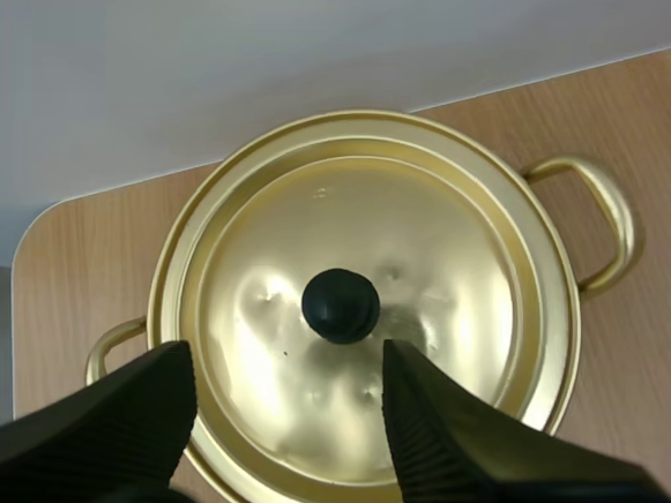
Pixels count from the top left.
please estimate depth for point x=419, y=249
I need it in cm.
18.4 centimeters
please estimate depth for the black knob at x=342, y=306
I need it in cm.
15.6 centimeters
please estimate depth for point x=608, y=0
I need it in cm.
19.9 centimeters
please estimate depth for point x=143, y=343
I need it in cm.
27.6 centimeters
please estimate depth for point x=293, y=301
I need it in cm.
19.0 centimeters
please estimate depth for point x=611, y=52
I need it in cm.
24.2 centimeters
